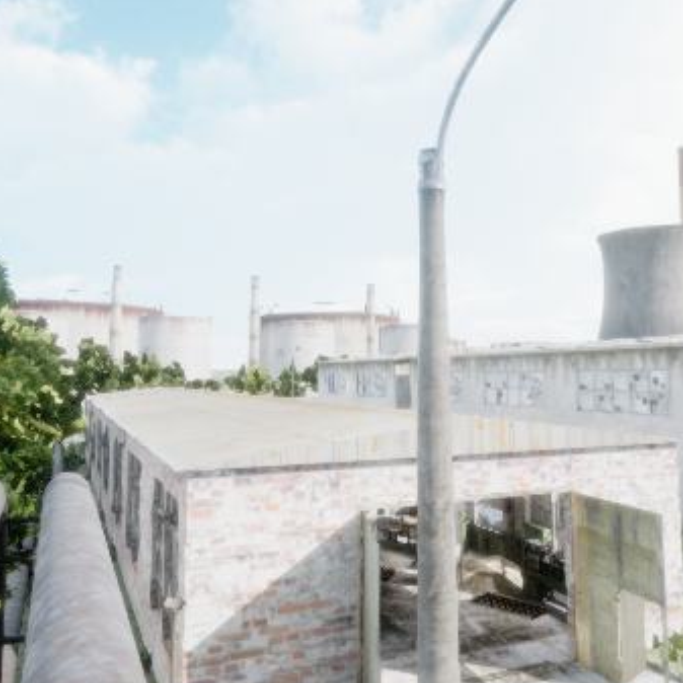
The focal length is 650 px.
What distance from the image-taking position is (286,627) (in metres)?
12.6

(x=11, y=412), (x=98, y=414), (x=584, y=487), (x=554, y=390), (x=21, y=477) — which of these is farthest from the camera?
(x=98, y=414)

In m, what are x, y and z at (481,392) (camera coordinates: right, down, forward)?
(8.89, 3.24, 41.13)

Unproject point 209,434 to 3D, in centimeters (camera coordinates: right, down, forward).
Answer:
(-332, 238, 1656)

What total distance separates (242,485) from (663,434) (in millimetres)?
22973

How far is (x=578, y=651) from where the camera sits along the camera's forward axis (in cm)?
1523

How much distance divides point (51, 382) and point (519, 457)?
56.0ft

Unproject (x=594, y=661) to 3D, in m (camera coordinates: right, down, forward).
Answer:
(5.66, 7.15, 14.71)

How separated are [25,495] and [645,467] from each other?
14178mm

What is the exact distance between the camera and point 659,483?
656 inches

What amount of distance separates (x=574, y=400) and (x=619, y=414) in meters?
2.96

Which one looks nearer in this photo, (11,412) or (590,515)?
(11,412)

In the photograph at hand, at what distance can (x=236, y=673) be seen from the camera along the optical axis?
12.2 meters

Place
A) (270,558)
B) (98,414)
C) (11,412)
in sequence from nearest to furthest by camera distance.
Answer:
(11,412) < (270,558) < (98,414)

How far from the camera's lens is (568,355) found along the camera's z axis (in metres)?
34.1

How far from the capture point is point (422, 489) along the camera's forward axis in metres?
6.34

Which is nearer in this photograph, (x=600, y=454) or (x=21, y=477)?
(x=21, y=477)

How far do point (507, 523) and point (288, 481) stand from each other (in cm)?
1271

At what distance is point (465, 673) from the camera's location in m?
14.7

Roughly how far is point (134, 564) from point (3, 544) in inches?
446

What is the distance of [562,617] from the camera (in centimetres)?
1806

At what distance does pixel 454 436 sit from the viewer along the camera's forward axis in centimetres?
1402

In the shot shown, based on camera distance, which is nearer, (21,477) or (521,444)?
(21,477)
